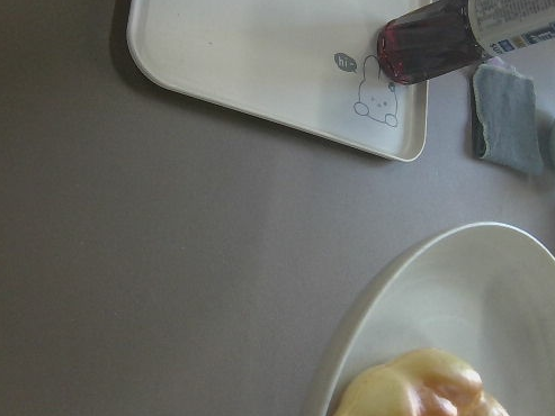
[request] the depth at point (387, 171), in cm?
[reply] roughly 49.8 centimetres
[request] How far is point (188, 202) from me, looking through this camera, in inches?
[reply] roughly 14.5 inches
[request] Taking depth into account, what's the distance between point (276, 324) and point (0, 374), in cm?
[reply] roughly 19.1 centimetres
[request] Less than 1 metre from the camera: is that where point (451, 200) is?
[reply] yes
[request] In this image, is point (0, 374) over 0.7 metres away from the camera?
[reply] no
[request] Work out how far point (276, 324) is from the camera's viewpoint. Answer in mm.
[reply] roughly 408 millimetres
